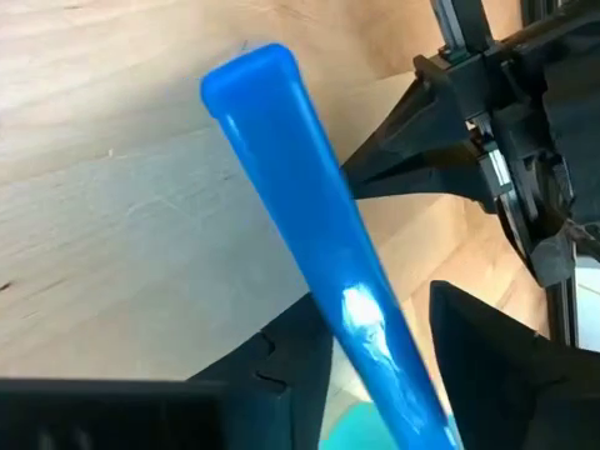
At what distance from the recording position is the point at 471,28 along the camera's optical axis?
0.155 meters

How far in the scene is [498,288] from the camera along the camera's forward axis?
0.398 meters

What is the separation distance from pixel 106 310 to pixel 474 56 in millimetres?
169

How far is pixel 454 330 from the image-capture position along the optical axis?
0.273 ft

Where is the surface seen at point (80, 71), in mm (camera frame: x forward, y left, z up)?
(134, 70, 49)

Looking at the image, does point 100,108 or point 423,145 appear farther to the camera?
point 423,145

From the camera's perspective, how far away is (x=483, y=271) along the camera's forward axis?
0.371 meters

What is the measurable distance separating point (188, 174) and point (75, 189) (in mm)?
40

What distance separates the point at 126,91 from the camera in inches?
5.68

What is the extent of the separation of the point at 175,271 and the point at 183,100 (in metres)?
0.065

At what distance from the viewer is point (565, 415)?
0.156 feet

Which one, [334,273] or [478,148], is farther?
[478,148]

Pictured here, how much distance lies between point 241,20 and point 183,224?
9.2 centimetres

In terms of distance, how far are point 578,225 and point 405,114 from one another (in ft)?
0.294

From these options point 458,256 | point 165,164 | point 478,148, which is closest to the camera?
point 165,164

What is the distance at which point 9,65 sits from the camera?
122 millimetres

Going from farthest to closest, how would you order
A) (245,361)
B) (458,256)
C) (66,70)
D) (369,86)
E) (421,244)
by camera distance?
(458,256)
(421,244)
(369,86)
(66,70)
(245,361)

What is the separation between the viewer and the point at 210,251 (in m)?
0.169

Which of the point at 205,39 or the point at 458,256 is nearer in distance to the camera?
the point at 205,39

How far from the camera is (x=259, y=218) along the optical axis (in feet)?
0.609

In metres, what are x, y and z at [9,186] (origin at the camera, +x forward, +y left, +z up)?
(0.122, 0.083, 0.011)

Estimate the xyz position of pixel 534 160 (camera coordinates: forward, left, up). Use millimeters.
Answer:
(170, -103, 28)

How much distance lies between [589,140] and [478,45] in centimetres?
6.2
